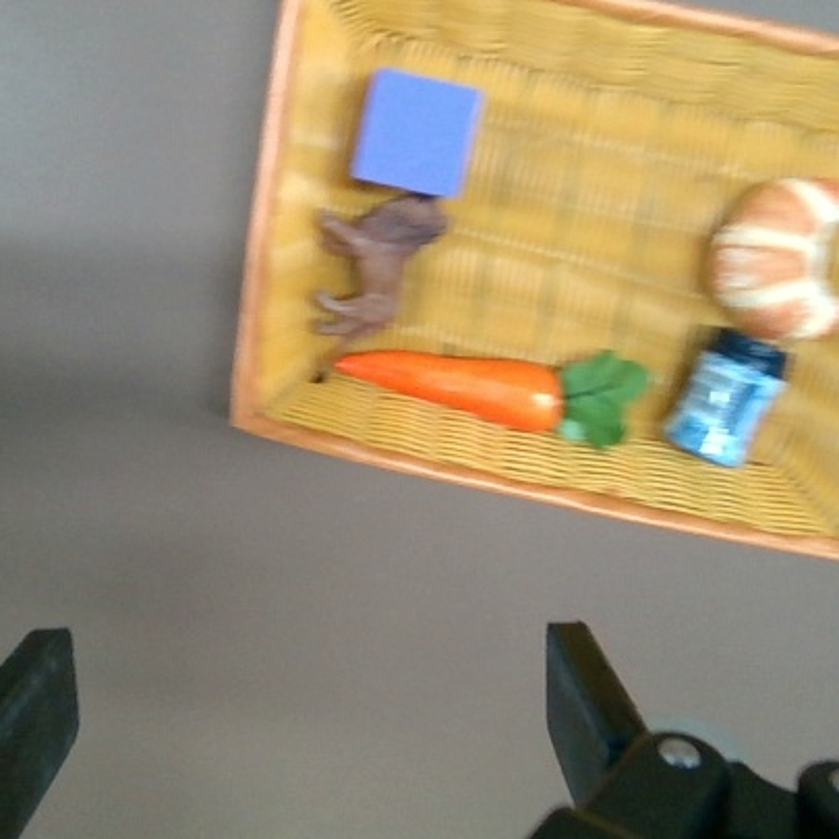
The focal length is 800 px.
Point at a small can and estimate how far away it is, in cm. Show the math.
Pixel: (738, 378)
Edges: (700, 455), (757, 340)
Size in the image = √((757 - 700)² + (455 - 340)²) = 128 px
Actual size ≈ 7.7 cm
Distance = focal length × actual size / size in the image = 800 × 7.7 / 128 = 48.1 cm
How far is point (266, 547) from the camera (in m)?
0.557
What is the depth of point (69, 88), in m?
0.512
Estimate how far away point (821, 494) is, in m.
0.499
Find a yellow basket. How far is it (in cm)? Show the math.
Pixel: (637, 112)
Edges: (553, 503), (657, 2)
Size in the image = √((657 - 553)² + (503 - 2)²) = 512 px
Actual size ≈ 28.4 cm
Distance = focal length × actual size / size in the image = 800 × 28.4 / 512 = 44.4 cm
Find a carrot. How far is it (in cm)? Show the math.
Pixel: (581, 398)
Edges: (371, 350), (626, 403)
Size in the image = √((626 - 371)² + (403 - 350)²) = 260 px
Actual size ≈ 16.2 cm
Distance = focal length × actual size / size in the image = 800 × 16.2 / 260 = 49.8 cm
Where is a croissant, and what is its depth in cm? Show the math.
Pixel: (769, 284)
Edges: (769, 341), (794, 179)
Size in the image = √((794 - 769)² + (341 - 179)²) = 164 px
Actual size ≈ 9.5 cm
Distance = focal length × actual size / size in the image = 800 × 9.5 / 164 = 46.3 cm
